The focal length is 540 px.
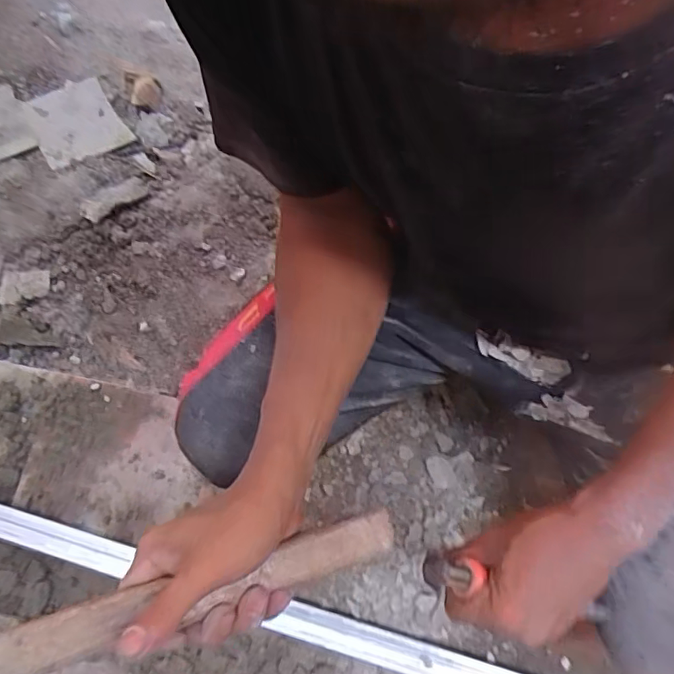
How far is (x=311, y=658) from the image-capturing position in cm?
63.7

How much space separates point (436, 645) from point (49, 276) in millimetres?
760

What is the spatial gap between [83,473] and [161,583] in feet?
1.445

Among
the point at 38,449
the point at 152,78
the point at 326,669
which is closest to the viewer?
the point at 326,669

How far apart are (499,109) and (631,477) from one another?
27.3cm

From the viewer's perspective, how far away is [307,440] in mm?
378

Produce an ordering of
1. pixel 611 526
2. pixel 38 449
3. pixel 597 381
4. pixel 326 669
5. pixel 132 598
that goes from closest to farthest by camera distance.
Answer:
1. pixel 132 598
2. pixel 611 526
3. pixel 597 381
4. pixel 326 669
5. pixel 38 449

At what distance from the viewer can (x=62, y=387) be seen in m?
0.739

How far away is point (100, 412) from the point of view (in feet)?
2.399

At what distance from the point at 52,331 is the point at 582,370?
2.369 ft

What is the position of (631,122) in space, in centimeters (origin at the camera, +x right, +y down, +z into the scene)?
(11.0, -8.0, 20.1)

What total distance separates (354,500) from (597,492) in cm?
37.5

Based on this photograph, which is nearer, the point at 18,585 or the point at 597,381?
the point at 597,381

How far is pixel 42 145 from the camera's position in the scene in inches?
35.76

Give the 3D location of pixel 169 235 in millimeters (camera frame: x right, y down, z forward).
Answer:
(-272, -165, 878)

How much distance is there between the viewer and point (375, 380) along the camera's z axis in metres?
0.495

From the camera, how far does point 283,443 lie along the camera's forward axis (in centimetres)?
36.8

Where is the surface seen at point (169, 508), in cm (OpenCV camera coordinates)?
(-21.9, 22.5, 70.5)

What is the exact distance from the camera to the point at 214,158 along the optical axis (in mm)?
946

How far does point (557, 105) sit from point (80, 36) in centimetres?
106.7

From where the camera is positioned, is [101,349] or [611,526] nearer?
[611,526]

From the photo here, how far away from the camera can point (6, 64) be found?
962mm

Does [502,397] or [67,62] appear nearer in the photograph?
[502,397]
